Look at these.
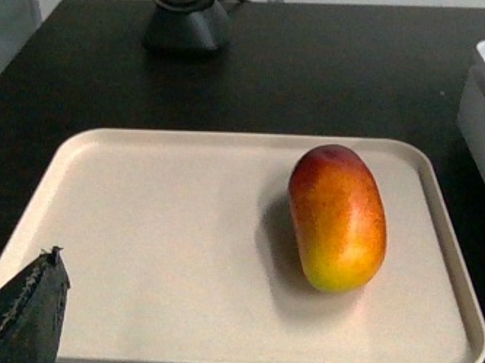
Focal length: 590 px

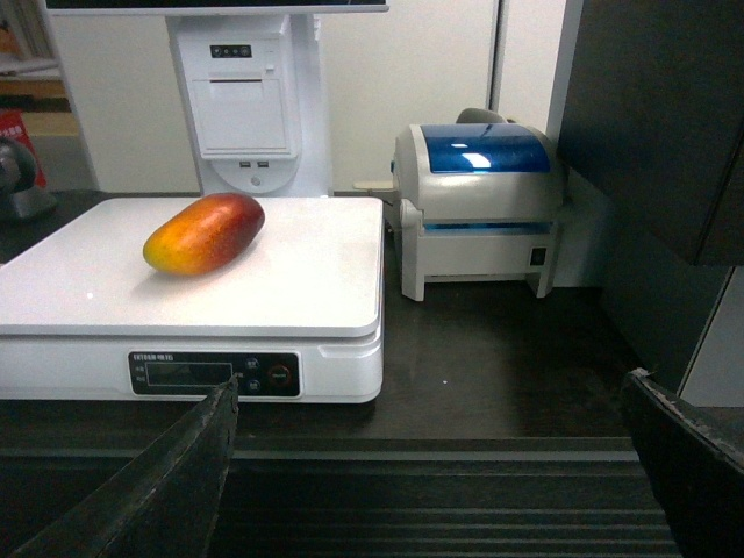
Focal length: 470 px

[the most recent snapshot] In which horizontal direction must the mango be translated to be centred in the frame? right
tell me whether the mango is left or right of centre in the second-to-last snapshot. right
